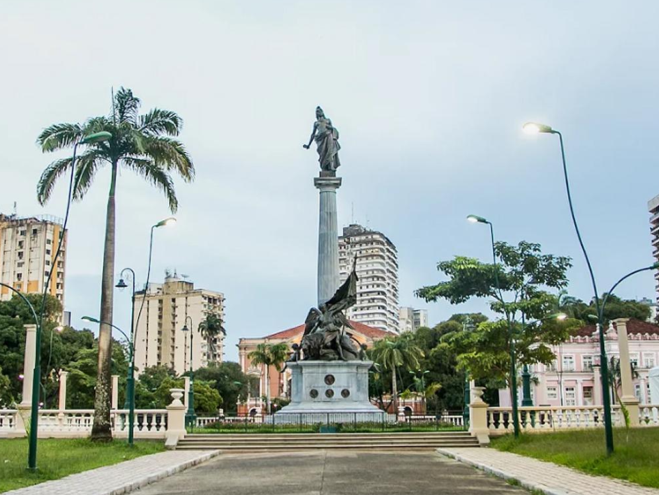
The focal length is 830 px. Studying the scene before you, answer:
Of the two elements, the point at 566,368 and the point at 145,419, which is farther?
the point at 566,368

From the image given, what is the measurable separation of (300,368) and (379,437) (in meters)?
7.32

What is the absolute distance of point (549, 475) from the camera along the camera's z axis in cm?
1553

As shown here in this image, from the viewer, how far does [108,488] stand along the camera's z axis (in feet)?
44.8

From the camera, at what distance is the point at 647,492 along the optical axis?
40.2 ft

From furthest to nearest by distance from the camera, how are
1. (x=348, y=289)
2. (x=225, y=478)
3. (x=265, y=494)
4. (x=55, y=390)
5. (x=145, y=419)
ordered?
(x=55, y=390) > (x=348, y=289) > (x=145, y=419) > (x=225, y=478) > (x=265, y=494)

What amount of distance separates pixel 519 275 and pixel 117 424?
89.9 feet

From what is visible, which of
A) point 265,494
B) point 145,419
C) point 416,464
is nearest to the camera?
point 265,494

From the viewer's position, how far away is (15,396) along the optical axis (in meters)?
62.8

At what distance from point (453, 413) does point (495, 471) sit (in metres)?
22.9

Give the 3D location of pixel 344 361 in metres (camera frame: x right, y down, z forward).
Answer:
(0.60, 4.55, 33.20)

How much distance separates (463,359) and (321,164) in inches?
458

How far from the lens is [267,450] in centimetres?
2571

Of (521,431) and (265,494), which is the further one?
(521,431)

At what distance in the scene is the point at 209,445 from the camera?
26591mm

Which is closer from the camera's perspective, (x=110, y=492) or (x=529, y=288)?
(x=110, y=492)

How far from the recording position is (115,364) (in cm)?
7460

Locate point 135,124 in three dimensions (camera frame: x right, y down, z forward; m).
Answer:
(-6.78, -4.30, 28.90)

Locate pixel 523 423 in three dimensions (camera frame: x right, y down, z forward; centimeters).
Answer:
(660, 601, 2844)

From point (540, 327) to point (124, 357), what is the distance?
49774 mm

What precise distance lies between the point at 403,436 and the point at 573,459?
9.59 meters

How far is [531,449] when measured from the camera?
70.6 feet

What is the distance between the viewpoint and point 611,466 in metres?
15.5
